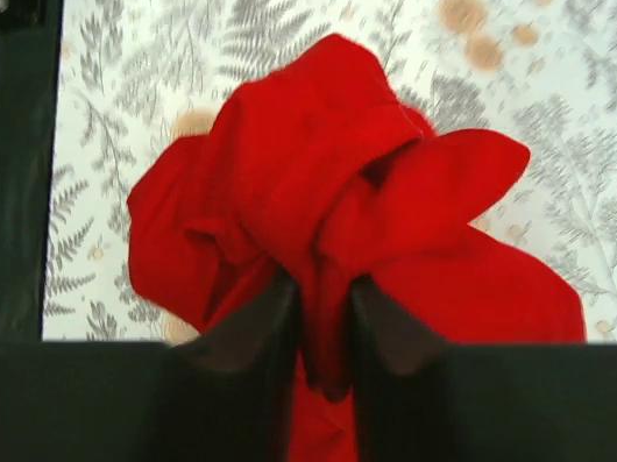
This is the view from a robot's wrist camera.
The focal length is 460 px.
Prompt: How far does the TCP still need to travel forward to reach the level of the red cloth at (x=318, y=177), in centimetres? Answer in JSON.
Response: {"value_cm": 0.6}

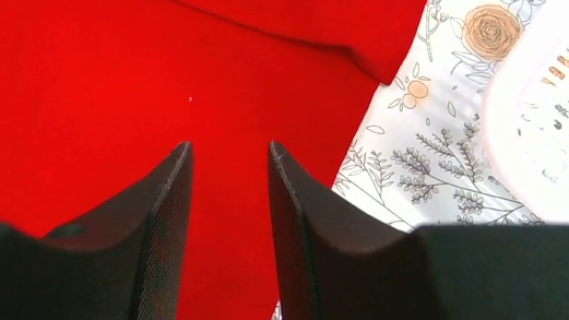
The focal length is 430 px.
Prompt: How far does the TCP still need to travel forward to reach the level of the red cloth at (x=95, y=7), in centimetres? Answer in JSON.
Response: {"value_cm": 15.8}

